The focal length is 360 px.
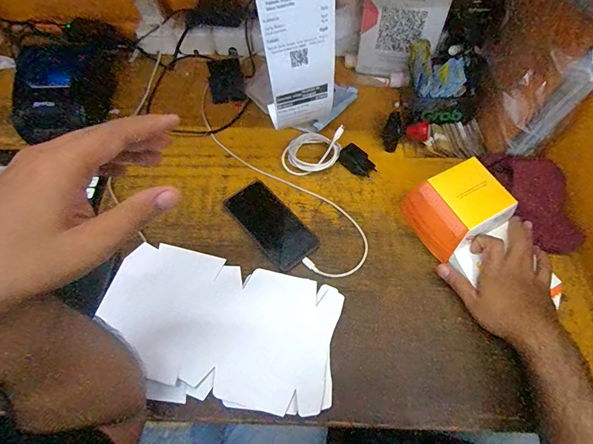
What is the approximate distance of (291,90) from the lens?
441mm

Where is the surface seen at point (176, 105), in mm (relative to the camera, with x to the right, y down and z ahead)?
(-230, -223, 684)

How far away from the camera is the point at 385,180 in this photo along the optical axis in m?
0.602

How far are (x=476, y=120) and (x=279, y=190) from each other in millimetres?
354

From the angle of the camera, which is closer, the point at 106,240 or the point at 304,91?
the point at 106,240

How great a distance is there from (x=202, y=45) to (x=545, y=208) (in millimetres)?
717

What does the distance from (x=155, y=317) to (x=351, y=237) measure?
0.306 m

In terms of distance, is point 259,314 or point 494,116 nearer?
point 259,314

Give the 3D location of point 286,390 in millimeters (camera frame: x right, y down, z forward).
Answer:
(-13, 213, 449)

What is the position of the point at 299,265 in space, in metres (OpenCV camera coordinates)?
(0.004, 0.065, 0.535)

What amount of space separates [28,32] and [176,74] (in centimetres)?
34.1

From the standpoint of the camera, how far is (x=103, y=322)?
0.480 metres

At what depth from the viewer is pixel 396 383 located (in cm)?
45.7

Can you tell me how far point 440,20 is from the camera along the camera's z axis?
619 mm

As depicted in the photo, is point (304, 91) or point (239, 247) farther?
point (239, 247)

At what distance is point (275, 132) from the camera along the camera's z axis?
0.659 meters

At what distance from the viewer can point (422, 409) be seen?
43.8 centimetres

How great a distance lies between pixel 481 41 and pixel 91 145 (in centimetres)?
65.7

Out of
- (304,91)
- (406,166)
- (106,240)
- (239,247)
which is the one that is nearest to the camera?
(106,240)

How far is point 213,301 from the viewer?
1.662 feet

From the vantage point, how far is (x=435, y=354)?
46.5cm

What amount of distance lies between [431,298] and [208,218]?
1.189ft

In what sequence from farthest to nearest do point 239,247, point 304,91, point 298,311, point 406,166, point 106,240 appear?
point 406,166 → point 239,247 → point 298,311 → point 304,91 → point 106,240
